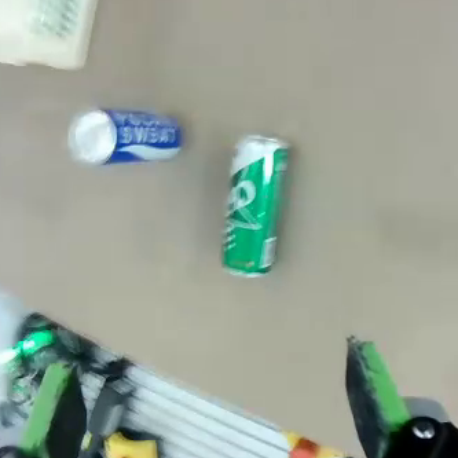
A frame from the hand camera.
gripper opening for the blue can - 1.9 in
